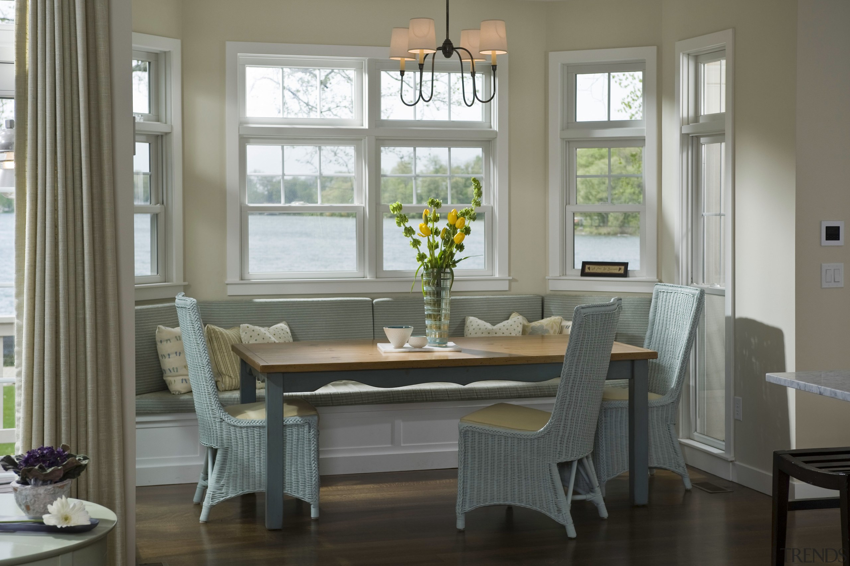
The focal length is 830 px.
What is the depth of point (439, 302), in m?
4.03
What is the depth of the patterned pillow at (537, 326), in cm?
508.2
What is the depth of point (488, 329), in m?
5.14
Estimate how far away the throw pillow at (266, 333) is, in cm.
473.4
